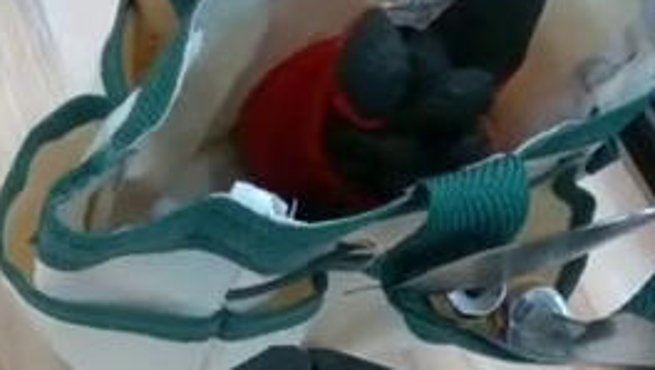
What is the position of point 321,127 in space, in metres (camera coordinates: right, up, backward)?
(-0.002, 0.016, -0.231)

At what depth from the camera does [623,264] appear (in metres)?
0.390

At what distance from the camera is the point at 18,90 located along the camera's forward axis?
313 millimetres

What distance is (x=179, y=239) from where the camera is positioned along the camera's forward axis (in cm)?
16.7

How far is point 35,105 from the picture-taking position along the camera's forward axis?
1.028 ft

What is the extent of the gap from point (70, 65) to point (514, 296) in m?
0.214

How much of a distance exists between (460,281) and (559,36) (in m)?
0.099

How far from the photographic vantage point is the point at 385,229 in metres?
0.171

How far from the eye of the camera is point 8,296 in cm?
26.9

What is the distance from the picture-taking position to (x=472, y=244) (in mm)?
179

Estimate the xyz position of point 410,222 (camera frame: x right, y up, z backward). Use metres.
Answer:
(0.017, -0.008, -0.171)

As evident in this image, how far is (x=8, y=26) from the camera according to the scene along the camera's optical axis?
32.8cm

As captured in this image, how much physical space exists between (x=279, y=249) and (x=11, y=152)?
17.1cm

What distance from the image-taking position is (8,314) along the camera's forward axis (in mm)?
266

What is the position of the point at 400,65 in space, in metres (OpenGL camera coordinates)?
(0.019, 0.031, -0.222)
